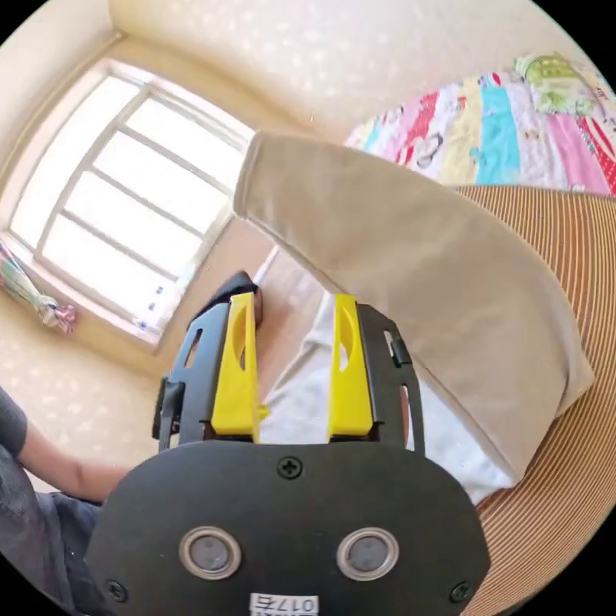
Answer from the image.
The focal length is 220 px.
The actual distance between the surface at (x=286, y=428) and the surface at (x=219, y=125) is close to 190.2 centimetres.
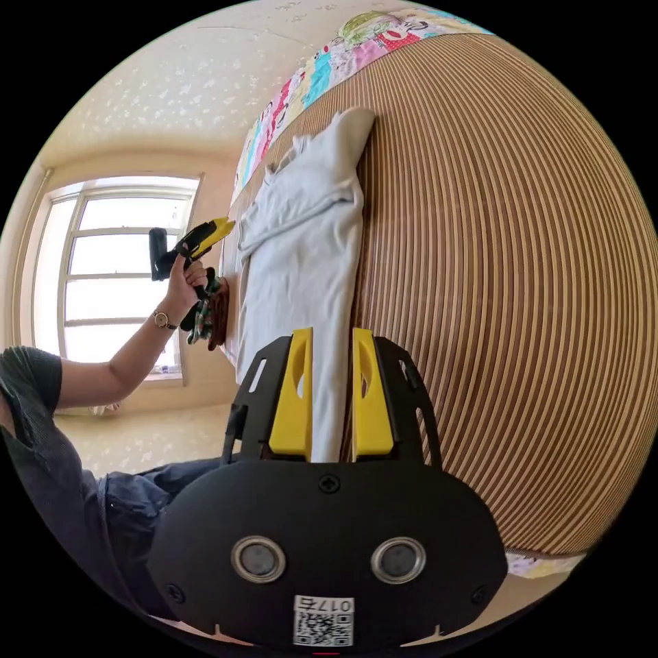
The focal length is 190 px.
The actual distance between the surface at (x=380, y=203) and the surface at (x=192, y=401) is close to 194.1 centimetres.
